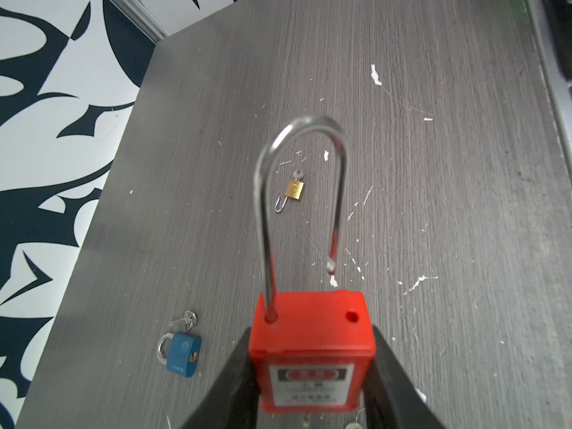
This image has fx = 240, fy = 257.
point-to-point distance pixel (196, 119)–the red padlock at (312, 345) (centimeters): 45.7
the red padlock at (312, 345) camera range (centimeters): 7.5
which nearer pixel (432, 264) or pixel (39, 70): pixel (432, 264)
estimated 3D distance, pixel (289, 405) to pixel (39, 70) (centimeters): 70.5
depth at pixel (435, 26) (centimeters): 25.9
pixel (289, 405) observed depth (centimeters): 9.2
